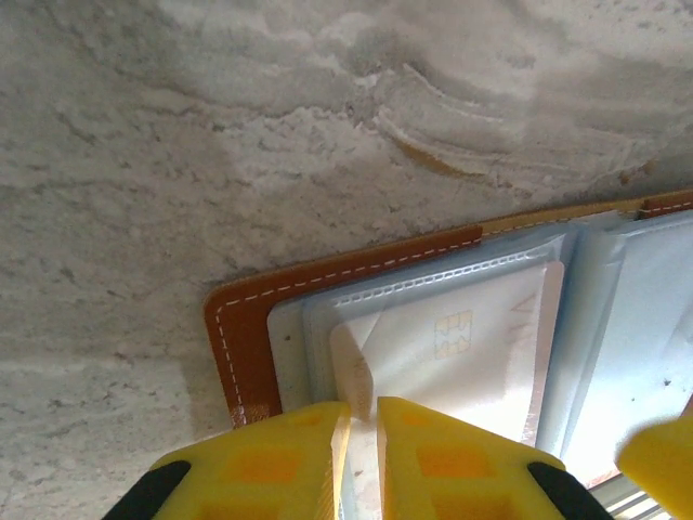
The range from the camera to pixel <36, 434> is 0.076 meters.
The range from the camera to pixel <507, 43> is 0.074 meters.
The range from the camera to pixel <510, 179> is 0.089 meters.
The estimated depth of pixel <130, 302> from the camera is 0.071 meters.
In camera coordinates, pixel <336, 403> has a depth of 0.084 meters.
